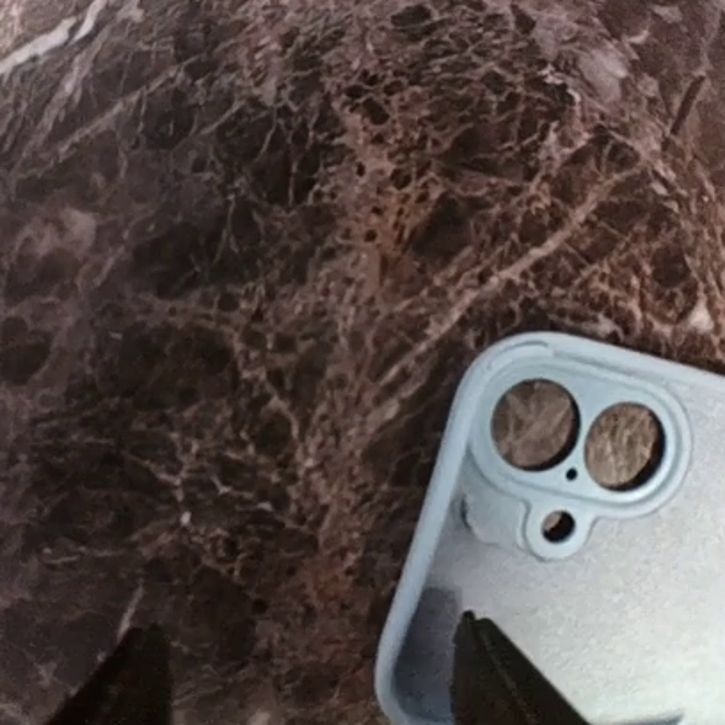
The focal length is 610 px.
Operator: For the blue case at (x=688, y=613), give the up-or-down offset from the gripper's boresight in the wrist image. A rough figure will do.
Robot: Down: 1 mm
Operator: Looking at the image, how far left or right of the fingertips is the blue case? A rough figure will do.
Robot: Right: 74 mm
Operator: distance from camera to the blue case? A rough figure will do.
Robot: Around 93 mm
